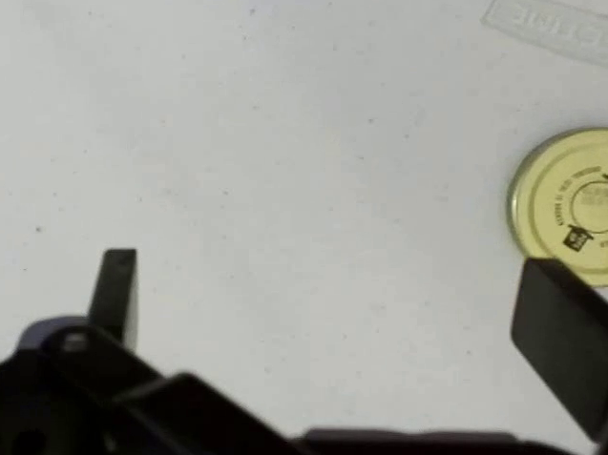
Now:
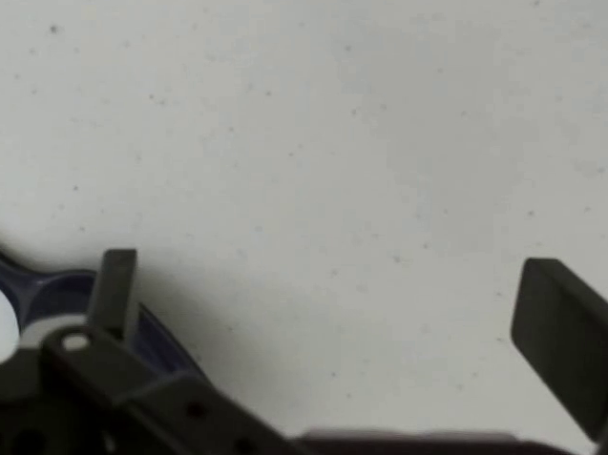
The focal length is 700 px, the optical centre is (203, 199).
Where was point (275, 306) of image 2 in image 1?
hidden
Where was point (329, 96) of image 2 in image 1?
[216, 265]
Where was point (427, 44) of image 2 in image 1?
[272, 232]
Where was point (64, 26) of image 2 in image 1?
[44, 225]
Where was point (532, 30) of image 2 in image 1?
[332, 222]
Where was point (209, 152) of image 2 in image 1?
[141, 303]
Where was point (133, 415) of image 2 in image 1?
on the gripper
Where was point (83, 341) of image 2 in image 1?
on the gripper
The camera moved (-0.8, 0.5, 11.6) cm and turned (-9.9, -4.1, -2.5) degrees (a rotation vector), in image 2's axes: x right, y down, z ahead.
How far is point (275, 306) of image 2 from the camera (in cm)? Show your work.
Same point in image 1: hidden, so can't triangulate
Depth: about 22.2 cm
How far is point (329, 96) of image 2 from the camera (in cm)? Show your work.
Same point in image 1: (216, 265)
Lens distortion: small
With the camera's turn undone = (216, 265) rotated by (9.9, 4.1, 2.5) degrees = (266, 145)
Shift in x = 266 - 329 = -63 px
Pixels from centre = 266 - 203 = 63 px
Depth = (focal length * move right - pixels from centre * move ahead) / shift = (700 * (-0.8) - 63 * 11.6) / (-63) = (-560 - 730.8) / (-63) = -1290.8 / (-63) = 20.5 cm
